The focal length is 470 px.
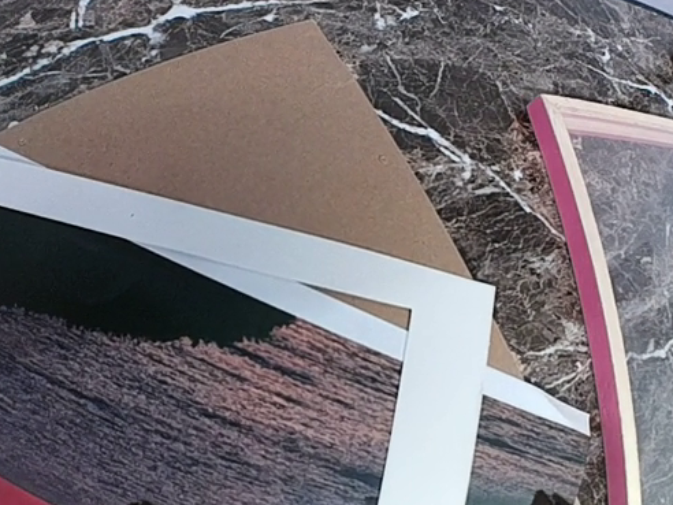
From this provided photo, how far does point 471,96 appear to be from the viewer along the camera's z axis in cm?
30.6

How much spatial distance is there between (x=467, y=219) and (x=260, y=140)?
12.9cm

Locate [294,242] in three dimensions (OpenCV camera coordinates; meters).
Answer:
(-0.021, -0.005, 0.238)

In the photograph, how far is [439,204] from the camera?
273mm

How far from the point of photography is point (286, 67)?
0.881 feet

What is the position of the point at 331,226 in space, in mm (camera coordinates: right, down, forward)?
(-3, -14, 246)

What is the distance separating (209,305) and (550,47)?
347mm

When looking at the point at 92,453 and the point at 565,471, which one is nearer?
the point at 92,453

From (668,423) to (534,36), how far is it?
1.097ft

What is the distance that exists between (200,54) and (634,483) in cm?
38.7

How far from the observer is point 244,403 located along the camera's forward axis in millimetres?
209

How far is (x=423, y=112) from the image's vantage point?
28.9cm

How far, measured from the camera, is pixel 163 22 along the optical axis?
0.259 m

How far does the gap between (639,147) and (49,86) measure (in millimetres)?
454

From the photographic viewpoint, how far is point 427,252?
256mm

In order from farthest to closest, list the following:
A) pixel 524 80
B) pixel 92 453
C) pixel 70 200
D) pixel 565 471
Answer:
pixel 524 80, pixel 565 471, pixel 70 200, pixel 92 453

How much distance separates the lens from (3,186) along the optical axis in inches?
8.03

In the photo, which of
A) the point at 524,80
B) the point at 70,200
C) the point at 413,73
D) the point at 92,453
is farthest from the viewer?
the point at 524,80

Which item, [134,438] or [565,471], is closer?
[134,438]

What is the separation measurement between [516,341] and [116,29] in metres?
0.311

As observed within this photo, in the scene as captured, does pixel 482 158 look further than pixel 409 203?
Yes

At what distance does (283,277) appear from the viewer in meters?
0.231

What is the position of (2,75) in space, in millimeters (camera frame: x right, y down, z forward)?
(-201, -111, 221)
